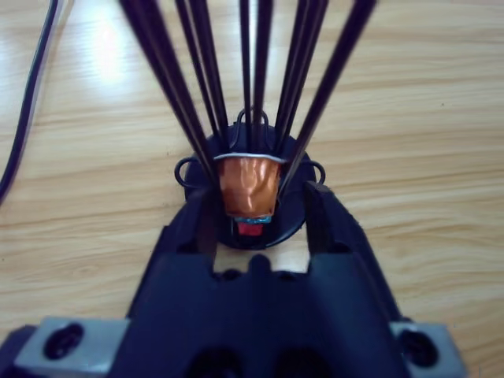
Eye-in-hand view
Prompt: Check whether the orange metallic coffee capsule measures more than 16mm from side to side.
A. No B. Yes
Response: B

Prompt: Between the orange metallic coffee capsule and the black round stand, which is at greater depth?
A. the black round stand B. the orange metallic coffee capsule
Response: A

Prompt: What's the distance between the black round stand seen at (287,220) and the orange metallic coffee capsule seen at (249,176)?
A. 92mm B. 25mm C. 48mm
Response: A

